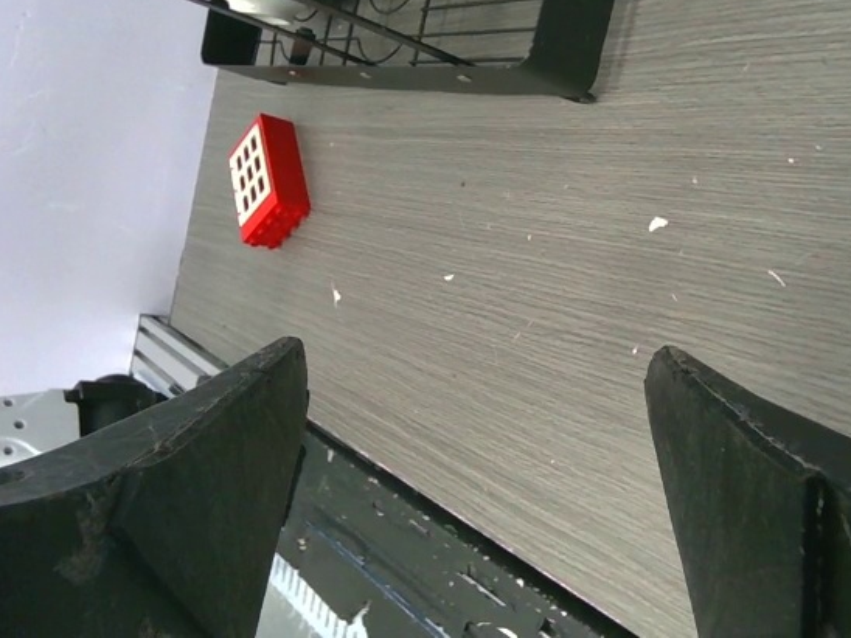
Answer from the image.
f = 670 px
Q1. Robot self-check: advance 18 centimetres in gripper direction; still short of the red block at (270,191)? Answer in JSON.
A1. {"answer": true}

Q2. how far left-right is the red block at (270,191) relative to the hand
(Unit: cm) Answer in JSON. Use signs: + is right.
A2. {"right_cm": -17.3}

